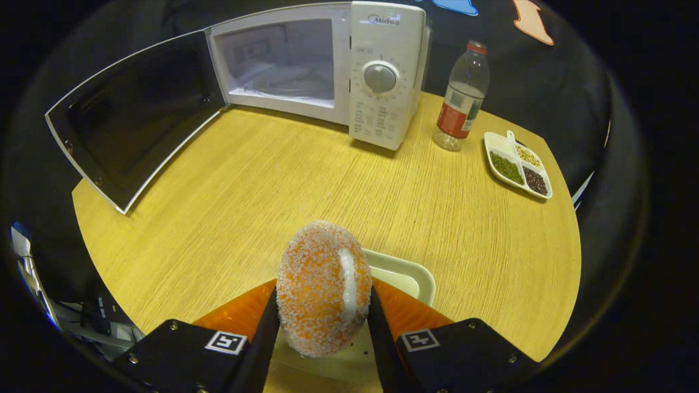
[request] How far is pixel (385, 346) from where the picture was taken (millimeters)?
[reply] approx. 72mm
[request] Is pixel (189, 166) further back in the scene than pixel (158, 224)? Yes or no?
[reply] yes
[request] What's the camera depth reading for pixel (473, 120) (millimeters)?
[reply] approx. 279mm
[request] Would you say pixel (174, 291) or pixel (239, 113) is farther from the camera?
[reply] pixel (239, 113)
